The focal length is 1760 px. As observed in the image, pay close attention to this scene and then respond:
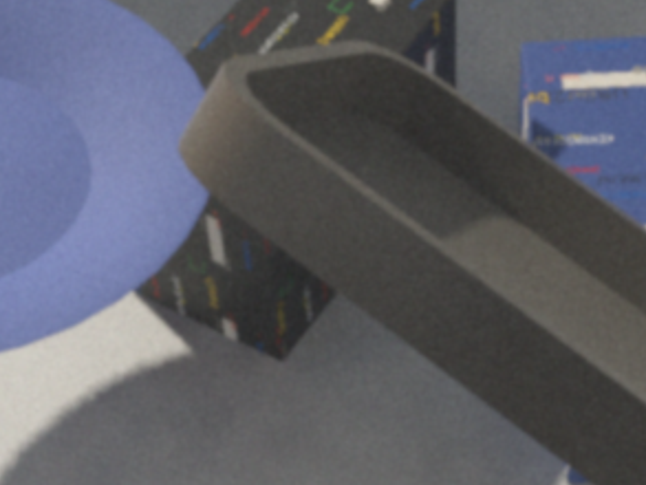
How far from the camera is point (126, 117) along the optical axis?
0.569 meters

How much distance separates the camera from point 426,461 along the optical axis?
0.574 meters

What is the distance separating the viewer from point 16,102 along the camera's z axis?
58.1 cm

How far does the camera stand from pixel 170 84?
1.882 ft
